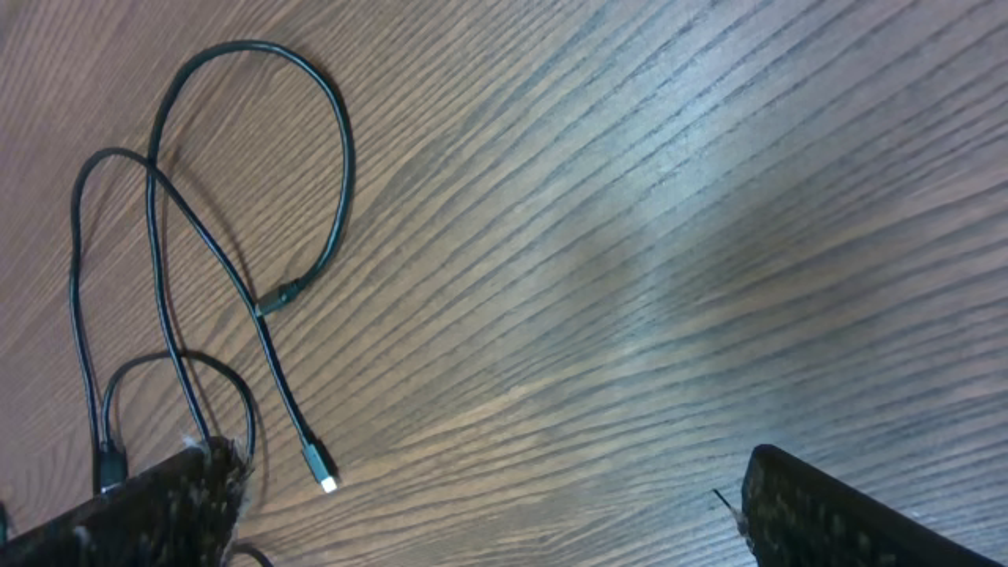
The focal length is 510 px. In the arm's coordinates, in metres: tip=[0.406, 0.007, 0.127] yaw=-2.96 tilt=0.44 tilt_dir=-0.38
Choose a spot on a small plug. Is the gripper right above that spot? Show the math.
Small plug: at (320, 463)
Spot straight below the gripper: (617, 304)
Gap right in the image ≈ -0.167 m
Gap up in the image ≈ -0.115 m
Image right, in the arm's axes = (cos(yaw), sin(yaw)) = (cos(-2.96), sin(-2.96)) = (-0.984, -0.181)
Image up, in the arm's axes = (-sin(yaw), cos(yaw)) = (0.181, -0.984)
Move = gap right · image right + gap up · image up = -0.167 · (-0.984, -0.181) + (-0.115) · (0.181, -0.984) = (0.144, 0.143) m
Target = tip + move = (0.406, 0.007) + (0.144, 0.143) = (0.550, 0.150) m
Distance to move = √(0.144² + 0.143²) = 0.203 m
Lined up (within 0.02 m)? 0.203 ≥ 0.02, so no
